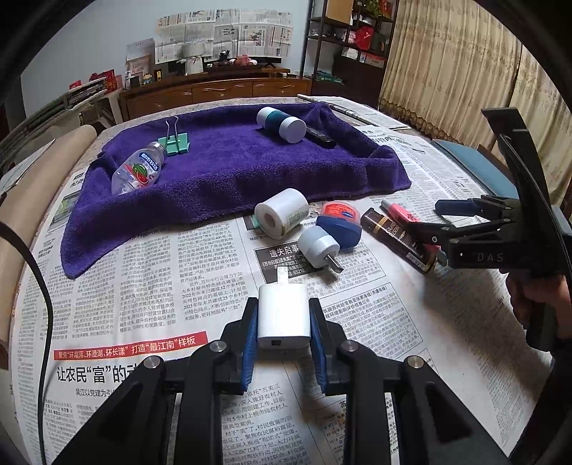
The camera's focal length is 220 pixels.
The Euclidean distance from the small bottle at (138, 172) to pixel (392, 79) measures 302.3 cm.
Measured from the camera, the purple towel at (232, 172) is 15.9 cm away.
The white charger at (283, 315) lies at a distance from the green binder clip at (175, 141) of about 25.7 cm.
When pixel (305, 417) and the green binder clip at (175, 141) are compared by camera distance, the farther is the green binder clip at (175, 141).
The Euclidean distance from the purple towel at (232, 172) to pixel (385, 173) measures 16.0 cm.
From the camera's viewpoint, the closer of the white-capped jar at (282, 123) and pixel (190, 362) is pixel (190, 362).
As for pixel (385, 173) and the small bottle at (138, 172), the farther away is pixel (385, 173).
